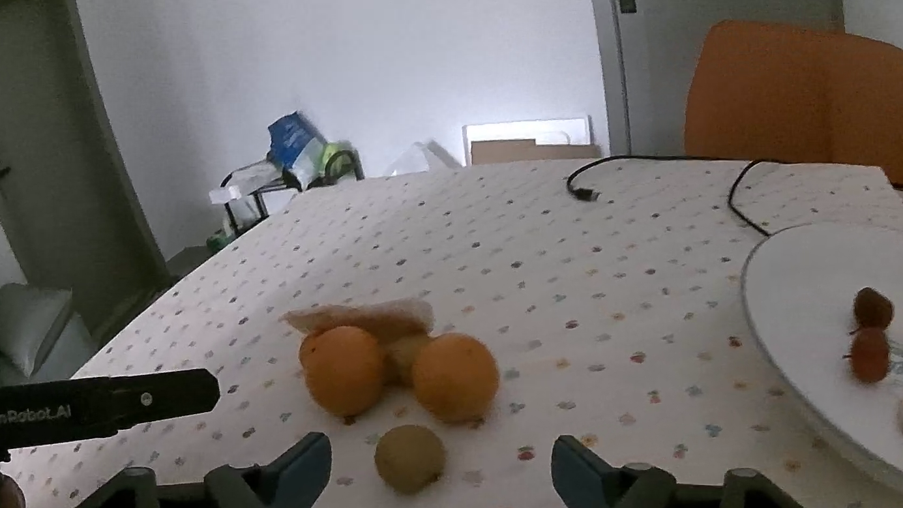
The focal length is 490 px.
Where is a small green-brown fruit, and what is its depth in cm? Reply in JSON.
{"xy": [410, 457], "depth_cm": 18.1}
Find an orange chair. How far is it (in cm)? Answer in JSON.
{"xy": [811, 97], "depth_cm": 47.7}
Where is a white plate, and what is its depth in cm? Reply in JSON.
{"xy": [817, 351], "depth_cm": 18.2}
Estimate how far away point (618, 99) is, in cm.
140.8
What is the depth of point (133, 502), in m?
0.07
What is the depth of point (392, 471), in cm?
18.1
